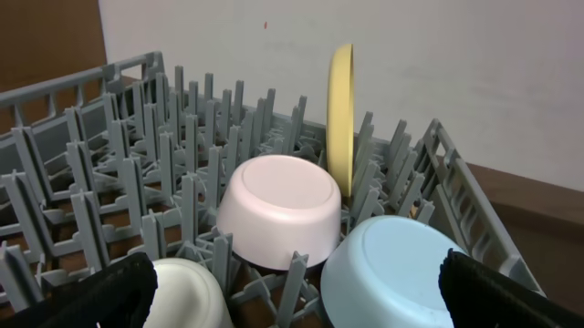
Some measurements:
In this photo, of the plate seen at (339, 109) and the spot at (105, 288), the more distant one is the plate seen at (339, 109).
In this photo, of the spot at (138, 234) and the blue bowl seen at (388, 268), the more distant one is the spot at (138, 234).
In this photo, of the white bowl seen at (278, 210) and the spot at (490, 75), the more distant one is the spot at (490, 75).
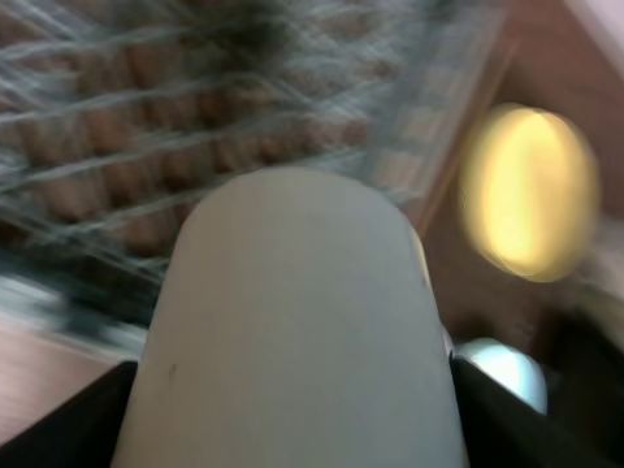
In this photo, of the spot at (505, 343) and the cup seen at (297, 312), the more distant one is the spot at (505, 343).
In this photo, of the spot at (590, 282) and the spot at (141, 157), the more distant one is the spot at (590, 282).
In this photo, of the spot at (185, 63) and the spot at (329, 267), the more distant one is the spot at (185, 63).
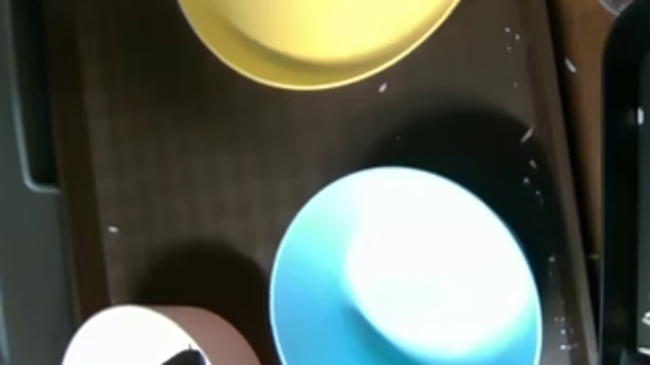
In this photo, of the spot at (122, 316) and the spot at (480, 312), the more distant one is the spot at (122, 316).
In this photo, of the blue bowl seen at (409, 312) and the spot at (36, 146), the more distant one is the spot at (36, 146).
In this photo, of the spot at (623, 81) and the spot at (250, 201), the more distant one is the spot at (250, 201).
